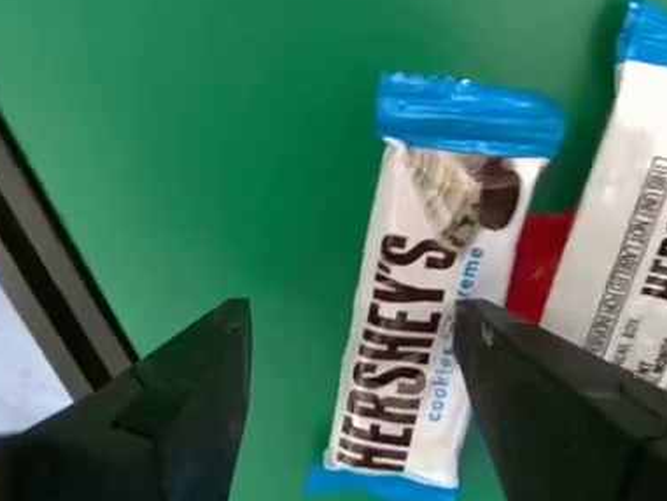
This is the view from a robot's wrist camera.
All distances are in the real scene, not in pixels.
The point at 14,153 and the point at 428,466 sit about 10.7 centimetres from each other.
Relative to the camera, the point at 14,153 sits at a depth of 11.3 centimetres.
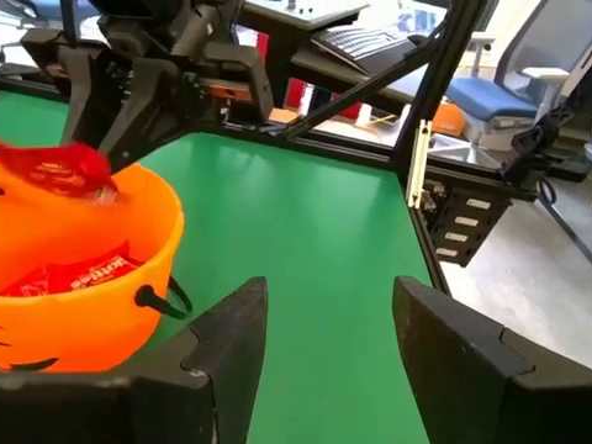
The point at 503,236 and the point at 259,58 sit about 233.3 centimetres from each other.
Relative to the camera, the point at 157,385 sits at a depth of 4.1 centimetres.
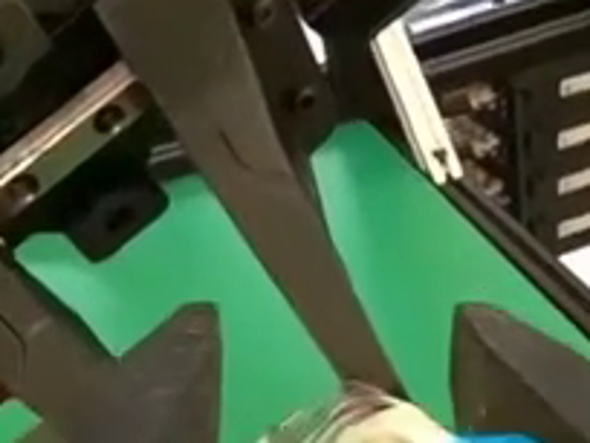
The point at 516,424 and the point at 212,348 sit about 3.1 centimetres from each other.
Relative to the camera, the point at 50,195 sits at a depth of 17.1 centimetres.
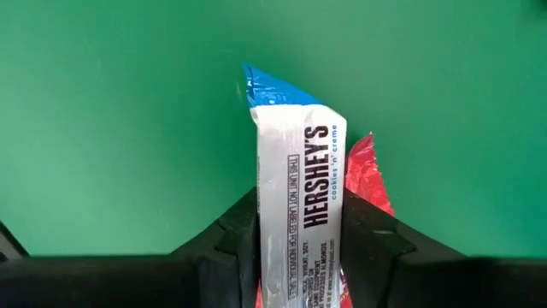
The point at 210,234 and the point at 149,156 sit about 7.2 centimetres from each other.
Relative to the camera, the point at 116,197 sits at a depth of 12.9 centimetres.
